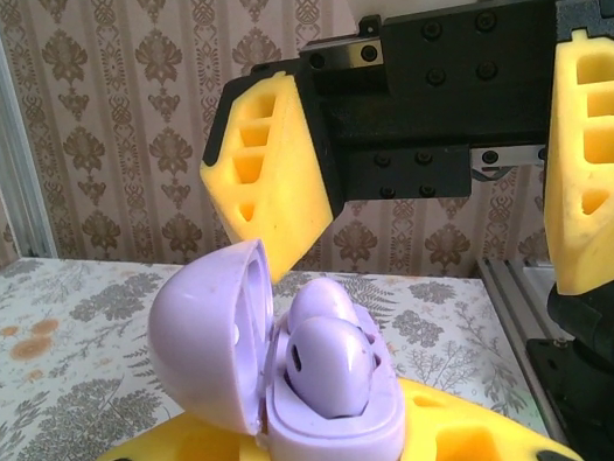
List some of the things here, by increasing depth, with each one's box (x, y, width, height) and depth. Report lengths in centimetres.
1. purple wireless earbud: [286, 316, 89, 103], 6.2 cm
2. purple wireless earbud: [287, 278, 73, 57], 7.5 cm

